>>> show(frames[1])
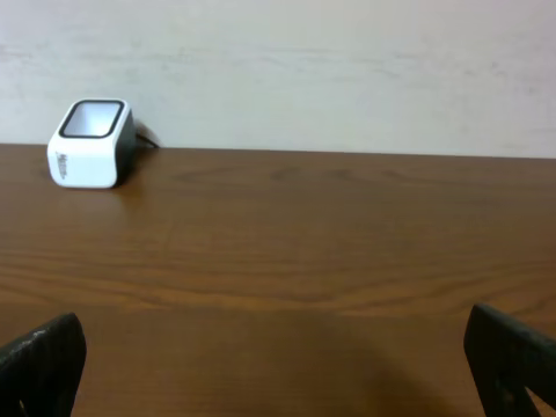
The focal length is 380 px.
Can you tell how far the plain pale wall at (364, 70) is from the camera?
54.4 centimeters.
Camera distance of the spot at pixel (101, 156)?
46.0 centimeters.
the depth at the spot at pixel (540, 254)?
40.1 centimeters.
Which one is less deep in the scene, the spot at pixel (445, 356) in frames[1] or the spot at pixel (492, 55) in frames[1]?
The spot at pixel (445, 356) in frames[1].
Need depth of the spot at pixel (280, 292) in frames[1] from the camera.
34.0 centimeters.
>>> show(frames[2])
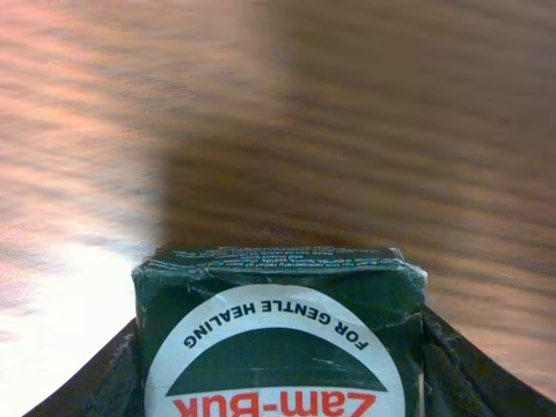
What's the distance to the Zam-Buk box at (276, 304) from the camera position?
7.3 centimeters.
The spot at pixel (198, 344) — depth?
7.2 centimeters.
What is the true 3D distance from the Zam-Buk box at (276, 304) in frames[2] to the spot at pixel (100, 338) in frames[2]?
6.0 centimeters.
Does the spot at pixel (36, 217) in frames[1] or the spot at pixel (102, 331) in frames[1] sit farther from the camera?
The spot at pixel (36, 217) in frames[1].
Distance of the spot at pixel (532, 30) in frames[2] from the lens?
10.8 centimeters.
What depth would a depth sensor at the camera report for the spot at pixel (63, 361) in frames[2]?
10.2 centimeters.
